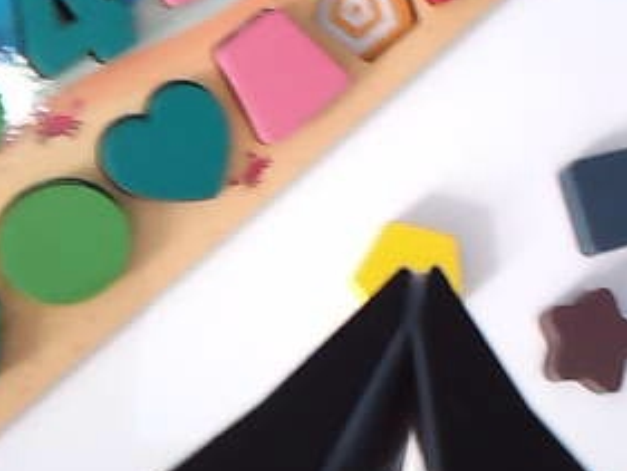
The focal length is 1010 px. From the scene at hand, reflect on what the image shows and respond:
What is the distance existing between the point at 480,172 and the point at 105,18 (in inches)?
5.01

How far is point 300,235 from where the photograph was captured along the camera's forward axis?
0.321 meters

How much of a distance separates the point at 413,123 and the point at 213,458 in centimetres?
26.3

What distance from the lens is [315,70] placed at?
313 mm

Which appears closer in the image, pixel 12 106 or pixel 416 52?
pixel 12 106

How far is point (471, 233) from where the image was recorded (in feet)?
1.088

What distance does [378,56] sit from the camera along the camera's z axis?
32.7 cm

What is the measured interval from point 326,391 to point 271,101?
22.8cm

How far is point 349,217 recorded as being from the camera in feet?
1.067

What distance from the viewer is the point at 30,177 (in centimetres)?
29.6

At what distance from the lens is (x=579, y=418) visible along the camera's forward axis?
32.8cm

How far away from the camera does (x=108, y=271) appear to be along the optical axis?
0.299 meters

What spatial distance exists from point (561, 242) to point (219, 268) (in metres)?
0.113

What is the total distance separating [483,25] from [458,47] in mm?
13

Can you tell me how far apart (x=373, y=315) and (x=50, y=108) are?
0.210 m

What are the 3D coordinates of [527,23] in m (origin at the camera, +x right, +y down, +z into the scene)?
(0.074, -0.074, 0.345)

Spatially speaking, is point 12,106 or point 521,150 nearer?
point 12,106

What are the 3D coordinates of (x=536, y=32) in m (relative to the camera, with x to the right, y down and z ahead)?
(0.078, -0.071, 0.345)

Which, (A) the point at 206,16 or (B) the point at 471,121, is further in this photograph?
(B) the point at 471,121

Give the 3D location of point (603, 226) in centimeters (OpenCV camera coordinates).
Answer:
(9.5, -0.2, 32.5)

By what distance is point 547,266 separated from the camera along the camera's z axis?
0.334 meters
